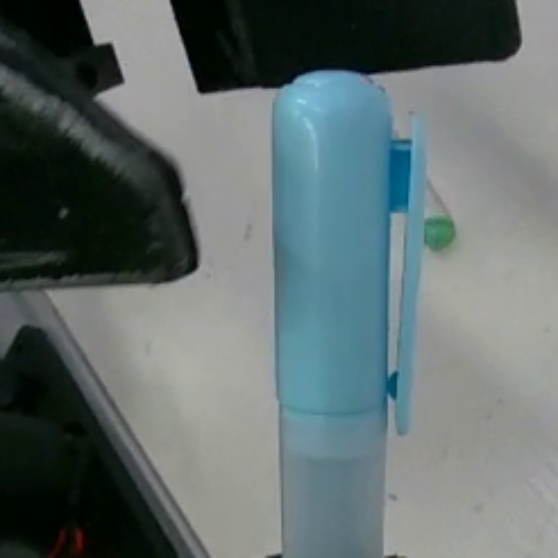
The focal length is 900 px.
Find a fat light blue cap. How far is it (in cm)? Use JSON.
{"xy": [341, 164], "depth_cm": 10.1}
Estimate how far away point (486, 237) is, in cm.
31.4
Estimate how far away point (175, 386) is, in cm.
42.1
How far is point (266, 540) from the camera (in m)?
0.365
